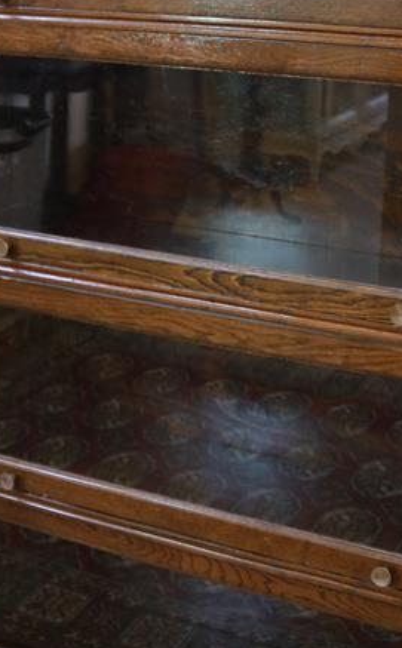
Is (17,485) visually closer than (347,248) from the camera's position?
No

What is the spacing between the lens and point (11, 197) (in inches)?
66.5

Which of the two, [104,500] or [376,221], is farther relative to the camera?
[104,500]

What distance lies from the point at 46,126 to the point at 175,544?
2.05 feet

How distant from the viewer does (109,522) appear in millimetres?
1755

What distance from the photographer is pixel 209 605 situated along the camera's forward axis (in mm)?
1773

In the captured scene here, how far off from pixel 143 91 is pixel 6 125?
0.23 metres

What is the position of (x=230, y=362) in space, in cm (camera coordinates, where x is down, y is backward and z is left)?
(5, -161, -4)

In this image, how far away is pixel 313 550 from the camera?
5.23 ft

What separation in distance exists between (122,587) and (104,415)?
28 cm

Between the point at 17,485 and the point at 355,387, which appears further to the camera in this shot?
the point at 17,485

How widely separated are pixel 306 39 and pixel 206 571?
77cm

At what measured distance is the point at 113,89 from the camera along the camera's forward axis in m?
1.58

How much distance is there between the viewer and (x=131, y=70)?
5.10ft

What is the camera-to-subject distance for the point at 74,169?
65.7 inches

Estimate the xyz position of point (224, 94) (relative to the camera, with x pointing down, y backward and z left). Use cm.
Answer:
(-30, -151, -3)

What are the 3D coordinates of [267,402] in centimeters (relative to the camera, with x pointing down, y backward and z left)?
(11, -163, -9)

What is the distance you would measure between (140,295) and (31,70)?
345 millimetres

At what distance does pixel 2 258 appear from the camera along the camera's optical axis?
5.55ft

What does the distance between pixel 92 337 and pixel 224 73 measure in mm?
446

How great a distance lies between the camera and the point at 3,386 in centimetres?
180
